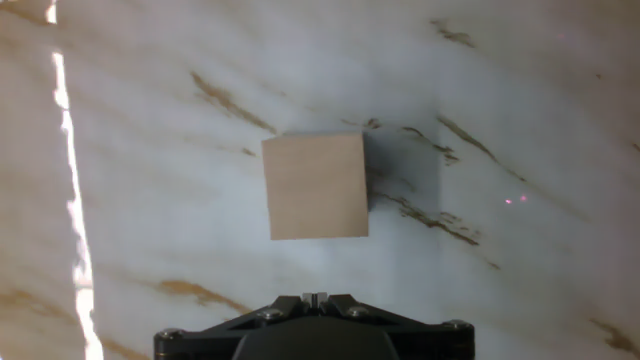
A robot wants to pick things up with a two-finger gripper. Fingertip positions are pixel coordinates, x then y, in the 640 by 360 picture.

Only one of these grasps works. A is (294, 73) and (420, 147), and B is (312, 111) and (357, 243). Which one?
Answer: B

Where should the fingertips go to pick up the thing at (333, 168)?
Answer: [[259, 181], [384, 178]]

